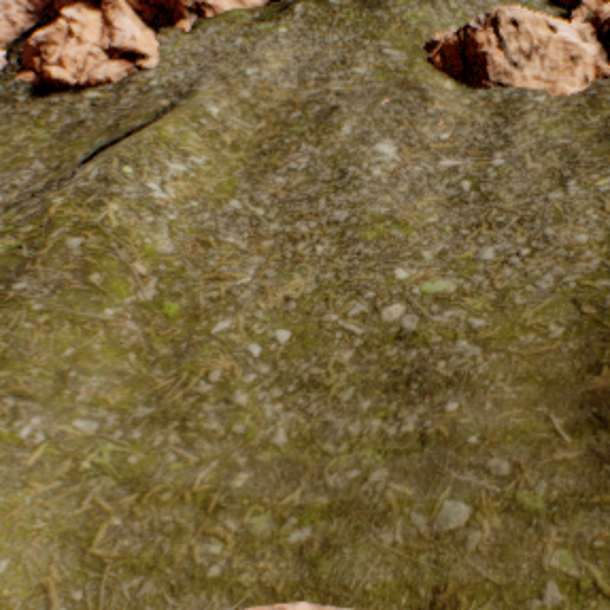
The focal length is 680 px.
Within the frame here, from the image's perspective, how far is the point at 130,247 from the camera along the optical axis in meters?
41.4

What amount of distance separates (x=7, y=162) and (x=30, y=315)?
32011mm

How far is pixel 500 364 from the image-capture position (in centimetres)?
2781

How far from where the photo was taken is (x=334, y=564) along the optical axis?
75.0 feet

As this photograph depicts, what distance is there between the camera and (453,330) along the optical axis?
1217 inches

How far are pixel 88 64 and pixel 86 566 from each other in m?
58.9

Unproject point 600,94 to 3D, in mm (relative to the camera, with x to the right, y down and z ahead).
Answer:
(21979, -15773, 46924)

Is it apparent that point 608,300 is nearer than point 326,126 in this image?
Yes

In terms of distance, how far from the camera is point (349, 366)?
104 feet

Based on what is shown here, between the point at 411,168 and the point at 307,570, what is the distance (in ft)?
96.7

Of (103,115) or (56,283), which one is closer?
(56,283)

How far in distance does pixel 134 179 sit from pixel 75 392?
17.9 metres

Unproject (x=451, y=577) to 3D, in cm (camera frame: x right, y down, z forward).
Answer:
(455, 824, 2047)

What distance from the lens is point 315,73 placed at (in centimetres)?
6208

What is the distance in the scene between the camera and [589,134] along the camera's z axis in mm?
42123

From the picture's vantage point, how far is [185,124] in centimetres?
5358

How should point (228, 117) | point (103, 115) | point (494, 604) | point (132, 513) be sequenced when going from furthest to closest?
point (103, 115), point (228, 117), point (132, 513), point (494, 604)

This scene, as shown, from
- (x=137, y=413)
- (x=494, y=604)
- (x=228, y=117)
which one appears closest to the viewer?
(x=494, y=604)

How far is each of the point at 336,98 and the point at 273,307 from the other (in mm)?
26322

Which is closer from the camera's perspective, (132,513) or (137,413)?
(132,513)

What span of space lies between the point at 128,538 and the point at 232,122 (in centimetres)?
3704

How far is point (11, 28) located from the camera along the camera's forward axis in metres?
82.6

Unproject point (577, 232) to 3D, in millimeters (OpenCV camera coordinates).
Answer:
(14348, -3843, 33666)
